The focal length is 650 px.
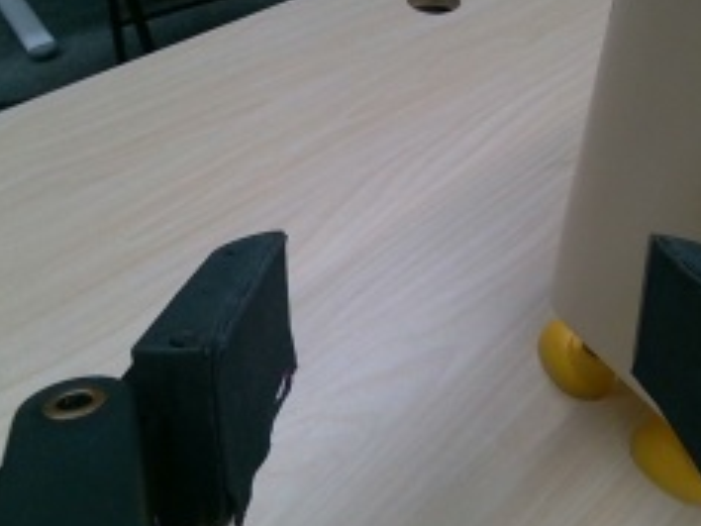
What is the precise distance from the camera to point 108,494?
58mm

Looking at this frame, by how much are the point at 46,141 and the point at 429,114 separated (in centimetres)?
27.4

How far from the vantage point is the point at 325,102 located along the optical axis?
0.492 m

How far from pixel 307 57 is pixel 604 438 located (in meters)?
0.373

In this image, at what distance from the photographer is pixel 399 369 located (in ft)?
1.115

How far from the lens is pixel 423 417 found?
32.2 cm

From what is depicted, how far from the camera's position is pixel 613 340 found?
0.794ft

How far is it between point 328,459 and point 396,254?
0.437 ft

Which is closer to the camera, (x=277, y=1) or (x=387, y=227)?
(x=387, y=227)

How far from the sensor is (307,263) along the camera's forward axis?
39.0 centimetres

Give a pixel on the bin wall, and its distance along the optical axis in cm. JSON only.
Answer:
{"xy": [672, 72], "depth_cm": 16.3}

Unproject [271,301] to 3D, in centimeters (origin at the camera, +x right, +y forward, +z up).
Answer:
(-1.1, 9.2, -0.5)

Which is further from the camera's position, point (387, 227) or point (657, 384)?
point (387, 227)

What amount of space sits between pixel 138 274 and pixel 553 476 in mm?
255

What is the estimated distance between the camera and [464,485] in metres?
0.299

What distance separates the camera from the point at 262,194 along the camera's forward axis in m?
0.429

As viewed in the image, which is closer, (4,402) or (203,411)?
(203,411)

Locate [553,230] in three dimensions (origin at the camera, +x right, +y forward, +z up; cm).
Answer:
(12.9, 39.8, 2.1)
